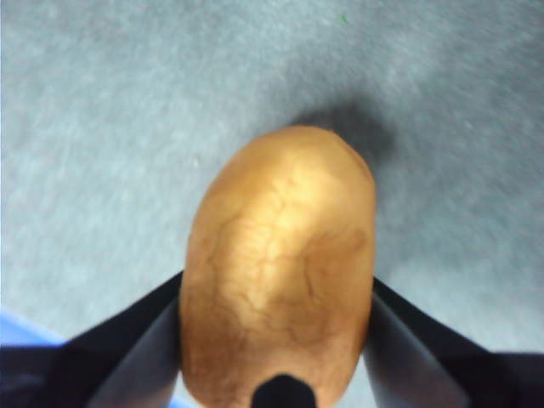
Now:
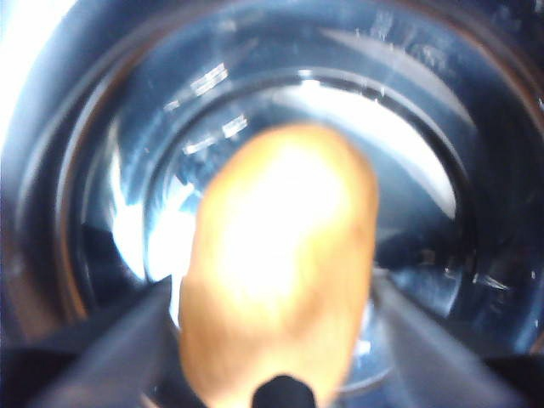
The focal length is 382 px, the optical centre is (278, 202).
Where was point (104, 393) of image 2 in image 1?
on the gripper
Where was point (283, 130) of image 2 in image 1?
moved
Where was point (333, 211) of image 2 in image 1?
moved
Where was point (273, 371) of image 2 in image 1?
moved
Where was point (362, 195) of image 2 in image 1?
moved
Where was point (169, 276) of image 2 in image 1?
on the gripper
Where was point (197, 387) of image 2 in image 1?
moved
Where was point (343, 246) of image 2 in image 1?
moved
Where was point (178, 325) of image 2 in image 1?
moved
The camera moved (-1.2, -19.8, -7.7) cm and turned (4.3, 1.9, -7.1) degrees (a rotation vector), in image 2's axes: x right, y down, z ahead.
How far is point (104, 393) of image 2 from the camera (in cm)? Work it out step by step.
Same point in image 1: it moves with the camera, so can't triangulate
Depth by eye ≈ 8.5 cm
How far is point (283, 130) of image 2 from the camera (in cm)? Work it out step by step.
Same point in image 1: it moved, so can't triangulate
Depth by eye ≈ 11.4 cm
